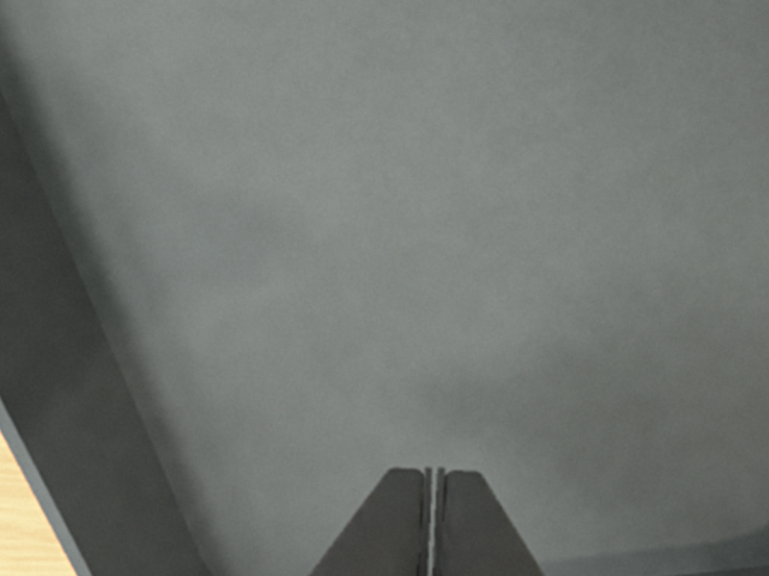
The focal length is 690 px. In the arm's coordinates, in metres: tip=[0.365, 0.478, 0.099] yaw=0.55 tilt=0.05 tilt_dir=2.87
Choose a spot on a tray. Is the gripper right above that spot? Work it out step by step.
Tray: pixel (487, 257)
Going straight down, the gripper lands at: (451, 318)
Offset right in the image ≈ 0.008 m
Offset up in the image ≈ 0.016 m
Image right, in the arm's axes = (cos(yaw), sin(yaw)) = (cos(0.55), sin(0.55)) = (0.853, 0.523)
Image up, in the arm's axes = (-sin(yaw), cos(yaw)) = (-0.523, 0.853)
Move = offset right × image right + offset up × image up = 0.008 × (0.853, 0.523) + 0.016 × (-0.523, 0.853) = (-0.002, 0.018) m
New position = tip + move = (0.365, 0.478) + (-0.002, 0.018) = (0.363, 0.496) m
Length of the move = √((-0.002)² + 0.018²) = 0.018 m
Lined up (within 0.02 m)? 0.018 < 0.02, so yes
